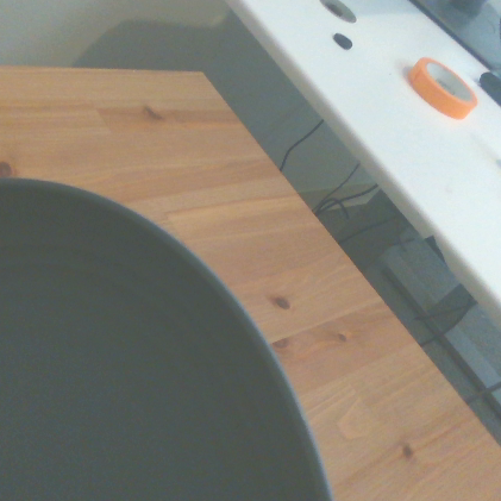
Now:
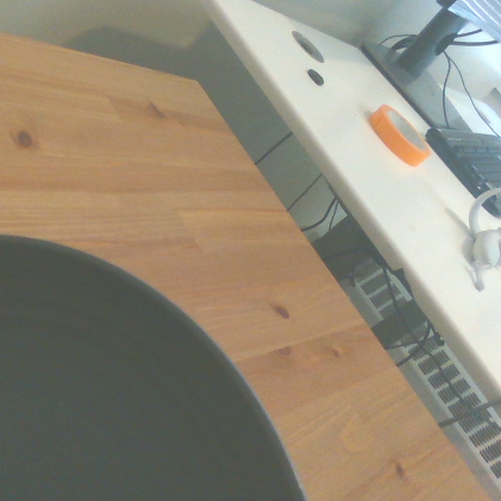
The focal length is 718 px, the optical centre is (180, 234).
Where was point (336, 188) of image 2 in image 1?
[360, 160]
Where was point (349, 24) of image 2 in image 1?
out of view
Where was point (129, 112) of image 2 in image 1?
[120, 121]
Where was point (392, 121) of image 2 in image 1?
[431, 75]
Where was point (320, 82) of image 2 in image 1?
[348, 46]
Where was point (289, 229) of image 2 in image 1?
[298, 213]
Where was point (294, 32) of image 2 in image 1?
out of view
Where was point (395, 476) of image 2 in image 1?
[401, 458]
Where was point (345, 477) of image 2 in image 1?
[340, 466]
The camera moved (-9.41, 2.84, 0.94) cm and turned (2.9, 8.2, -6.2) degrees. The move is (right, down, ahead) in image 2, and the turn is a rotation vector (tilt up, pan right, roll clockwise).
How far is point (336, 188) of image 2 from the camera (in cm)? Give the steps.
In image 1: (360, 160)
Lens distortion: small
With the camera's turn undone = (360, 160) rotated by (-2.9, -8.2, 6.2) degrees = (258, 212)
Disparity in x = 258 - 336 = -78 px
Pixels from centre = 258 - 180 = 78 px
Depth = (focal length * move right - pixels from centre * move ahead) / disparity = (718 * (-9.41) - 78 * 0.94) / (-78) = (-6756.38 - 73.32) / (-78) = -6829.7 / (-78) = 87.6 cm
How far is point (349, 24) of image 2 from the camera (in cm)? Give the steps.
In image 1: out of view, so can't triangulate
Depth by eye ≈ 157.5 cm
